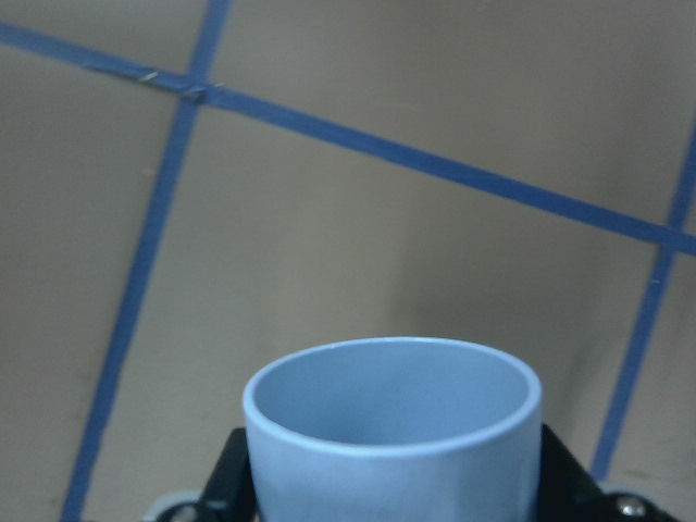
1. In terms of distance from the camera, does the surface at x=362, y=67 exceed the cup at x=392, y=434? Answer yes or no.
Yes.
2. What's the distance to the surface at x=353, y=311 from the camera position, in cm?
24.5
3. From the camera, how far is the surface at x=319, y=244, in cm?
24.3
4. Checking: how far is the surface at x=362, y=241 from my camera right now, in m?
0.245
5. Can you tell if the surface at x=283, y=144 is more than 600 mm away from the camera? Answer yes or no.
No.
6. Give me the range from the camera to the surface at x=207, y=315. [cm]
24.1
